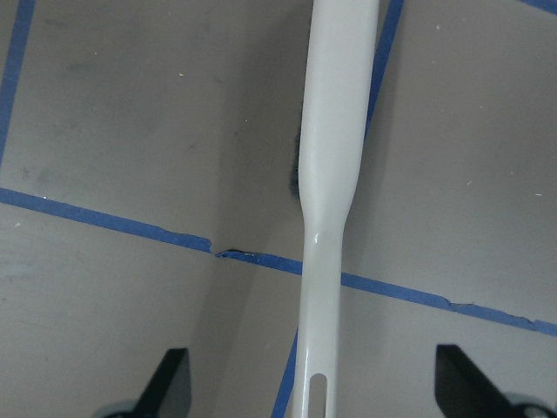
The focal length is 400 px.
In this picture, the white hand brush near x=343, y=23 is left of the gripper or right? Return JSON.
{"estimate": "right"}
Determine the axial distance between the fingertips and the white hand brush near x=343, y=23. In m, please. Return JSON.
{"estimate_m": 0.086}
